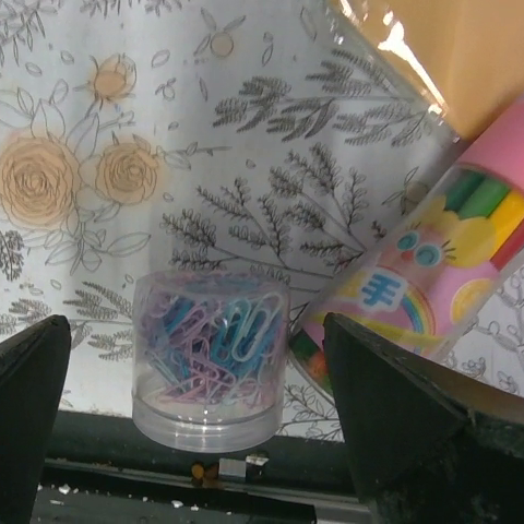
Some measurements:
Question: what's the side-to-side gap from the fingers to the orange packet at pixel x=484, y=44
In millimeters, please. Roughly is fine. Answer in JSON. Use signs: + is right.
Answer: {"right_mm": 110}

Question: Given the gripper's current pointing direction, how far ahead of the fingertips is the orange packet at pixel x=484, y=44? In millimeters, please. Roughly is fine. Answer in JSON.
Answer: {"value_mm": 98}

